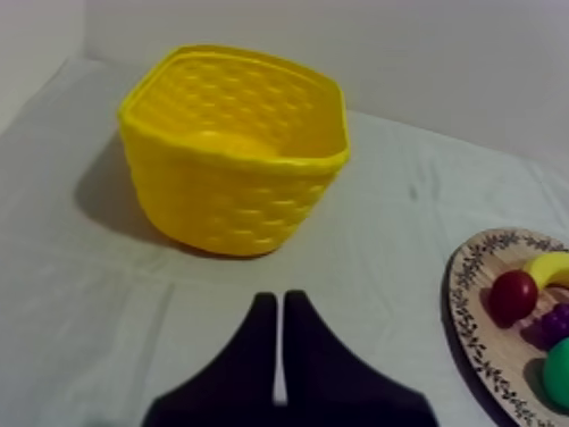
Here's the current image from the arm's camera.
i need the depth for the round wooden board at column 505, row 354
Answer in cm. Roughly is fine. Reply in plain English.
Along the camera's viewing axis, the round wooden board at column 505, row 354 is 35cm out.

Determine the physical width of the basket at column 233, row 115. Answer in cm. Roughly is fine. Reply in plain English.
The estimated width of the basket at column 233, row 115 is 17cm.

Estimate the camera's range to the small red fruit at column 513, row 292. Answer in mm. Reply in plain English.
The estimated depth of the small red fruit at column 513, row 292 from the camera is 364mm.

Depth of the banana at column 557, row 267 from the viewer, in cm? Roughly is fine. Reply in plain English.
The camera sees the banana at column 557, row 267 at a depth of 42cm.

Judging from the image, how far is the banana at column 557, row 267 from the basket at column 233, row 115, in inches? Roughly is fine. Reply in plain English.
A straight line from the banana at column 557, row 267 to the basket at column 233, row 115 would be 17in long.

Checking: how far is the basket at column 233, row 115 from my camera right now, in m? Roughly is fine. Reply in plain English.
The depth of the basket at column 233, row 115 is 0.53m.

